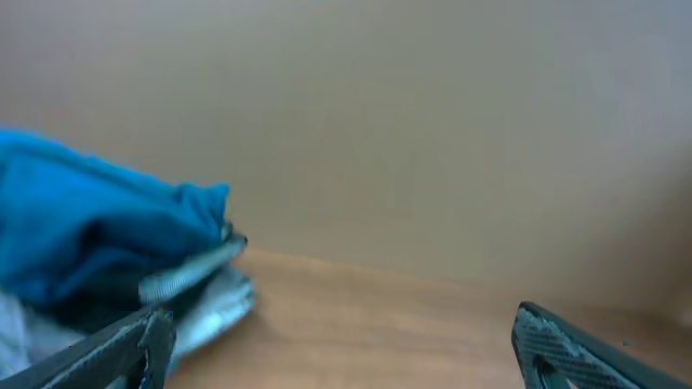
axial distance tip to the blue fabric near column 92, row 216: 0.137 meters.
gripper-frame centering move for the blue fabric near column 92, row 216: Left: 0.175 meters / down: 0.046 meters.
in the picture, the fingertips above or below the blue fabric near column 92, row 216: Below.
